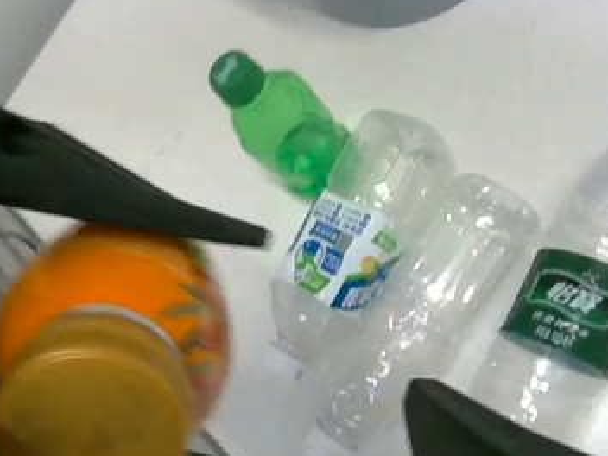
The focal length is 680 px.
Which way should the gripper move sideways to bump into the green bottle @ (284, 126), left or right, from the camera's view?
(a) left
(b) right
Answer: b
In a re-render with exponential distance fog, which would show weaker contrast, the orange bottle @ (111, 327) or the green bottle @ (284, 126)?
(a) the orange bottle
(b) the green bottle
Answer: b
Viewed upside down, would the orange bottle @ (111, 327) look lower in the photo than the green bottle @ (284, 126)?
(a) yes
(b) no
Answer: b
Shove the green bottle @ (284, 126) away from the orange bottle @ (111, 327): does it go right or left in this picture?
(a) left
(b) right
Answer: b
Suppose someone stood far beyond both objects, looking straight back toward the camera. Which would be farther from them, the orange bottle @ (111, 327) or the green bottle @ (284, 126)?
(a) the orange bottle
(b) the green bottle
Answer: a
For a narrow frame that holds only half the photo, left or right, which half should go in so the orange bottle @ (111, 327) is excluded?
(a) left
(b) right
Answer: b
